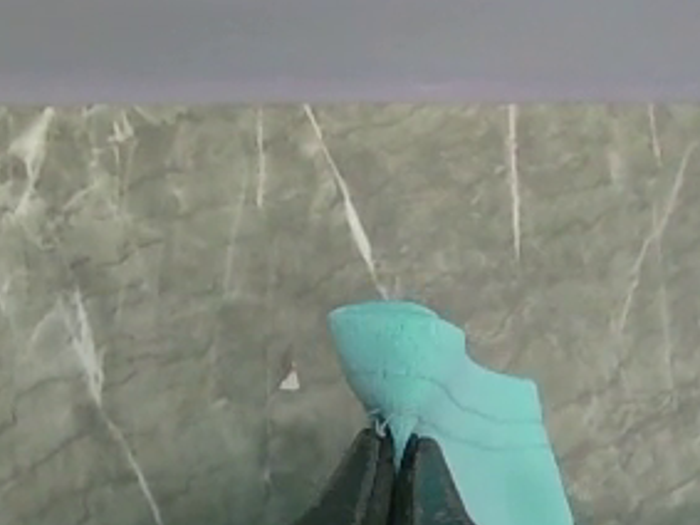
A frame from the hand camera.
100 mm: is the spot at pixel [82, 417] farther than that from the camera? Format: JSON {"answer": true}
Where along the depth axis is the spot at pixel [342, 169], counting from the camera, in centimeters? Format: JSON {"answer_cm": 33.6}
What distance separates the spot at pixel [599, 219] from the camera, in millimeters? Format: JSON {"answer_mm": 386}
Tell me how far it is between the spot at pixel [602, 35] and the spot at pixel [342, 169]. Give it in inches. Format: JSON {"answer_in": 4.4}
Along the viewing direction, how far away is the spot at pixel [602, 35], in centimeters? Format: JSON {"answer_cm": 35.8}
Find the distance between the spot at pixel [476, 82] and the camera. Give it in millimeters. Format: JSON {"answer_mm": 368}
